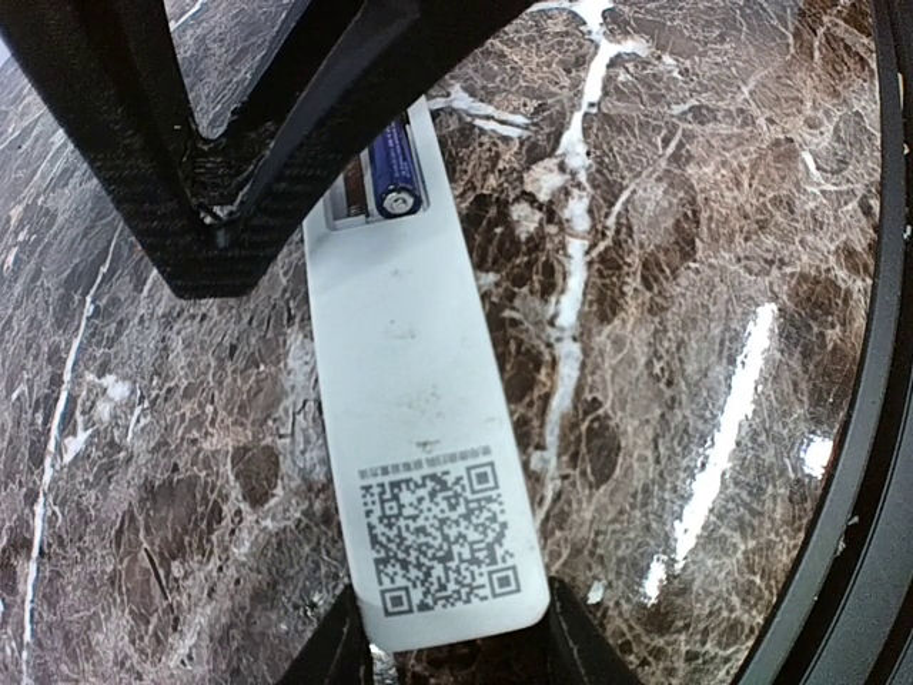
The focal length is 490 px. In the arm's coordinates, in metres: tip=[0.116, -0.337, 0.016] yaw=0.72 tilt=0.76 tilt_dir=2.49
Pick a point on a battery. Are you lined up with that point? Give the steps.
Battery: pixel (394, 174)
Going straight down, the gripper lands at: (456, 603)
Offset right in the picture ≈ -0.008 m
Offset up in the picture ≈ 0.091 m
Picture right, in the arm's axes = (cos(yaw), sin(yaw)) = (cos(0.72), sin(0.72)) = (0.752, 0.659)
Picture up, in the arm's axes = (-sin(yaw), cos(yaw)) = (-0.659, 0.752)
Move = offset right · picture right + offset up · picture up = -0.008 · (0.752, 0.659) + 0.091 · (-0.659, 0.752) = (-0.066, 0.063) m
Goal = tip + move = (0.116, -0.337) + (-0.066, 0.063) = (0.050, -0.274) m
Length of the move = √((-0.066)² + 0.063²) = 0.091 m
Lined up (within 0.02 m)? 0.091 ≥ 0.02, so no
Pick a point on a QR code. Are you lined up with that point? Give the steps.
QR code: pixel (435, 524)
Going straight down, the gripper lands at: (456, 603)
Offset right in the picture ≈ -0.001 m
Offset up in the picture ≈ 0.019 m
Picture right, in the arm's axes = (cos(yaw), sin(yaw)) = (cos(0.72), sin(0.72)) = (0.752, 0.659)
Picture up, in the arm's axes = (-sin(yaw), cos(yaw)) = (-0.659, 0.752)
Move = offset right · picture right + offset up · picture up = -0.001 · (0.752, 0.659) + 0.019 · (-0.659, 0.752) = (-0.013, 0.014) m
Goal = tip + move = (0.116, -0.337) + (-0.013, 0.014) = (0.103, -0.323) m
Length of the move = √((-0.013)² + 0.014²) = 0.019 m
Lined up (within 0.02 m)? 0.019 < 0.02, so yes
